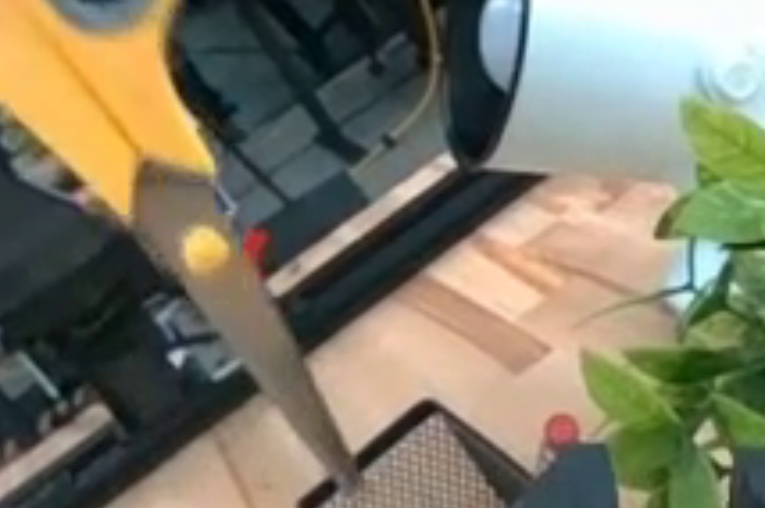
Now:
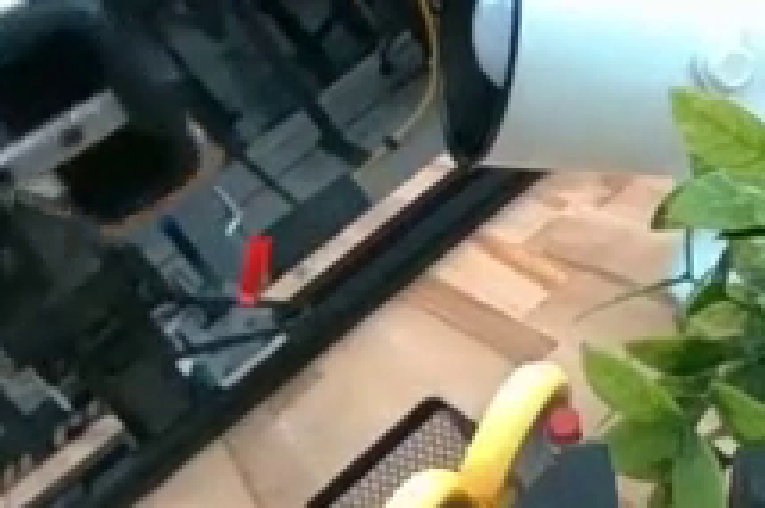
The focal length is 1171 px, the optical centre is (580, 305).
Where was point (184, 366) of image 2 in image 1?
[175, 358]
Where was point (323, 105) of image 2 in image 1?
[321, 101]
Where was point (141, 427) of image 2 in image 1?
[130, 418]
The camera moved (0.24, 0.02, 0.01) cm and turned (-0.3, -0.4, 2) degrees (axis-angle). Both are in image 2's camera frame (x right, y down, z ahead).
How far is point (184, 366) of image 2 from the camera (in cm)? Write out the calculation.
In image 1: (175, 358)
Lens distortion: small
With the camera's turn undone = (175, 358) rotated by (0.3, 0.4, -2) degrees = (186, 366)
Disparity in x = 186 - 184 = 2 px, too small to triangulate
Estimated depth: about 73.2 cm
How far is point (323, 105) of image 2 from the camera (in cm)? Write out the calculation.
In image 1: (321, 101)
Lens distortion: small
With the camera's turn undone = (321, 101) rotated by (0.3, 0.4, -2) degrees = (322, 104)
Disparity in x = 322 - 323 = -1 px, too small to triangulate
Estimated depth: about 429.3 cm
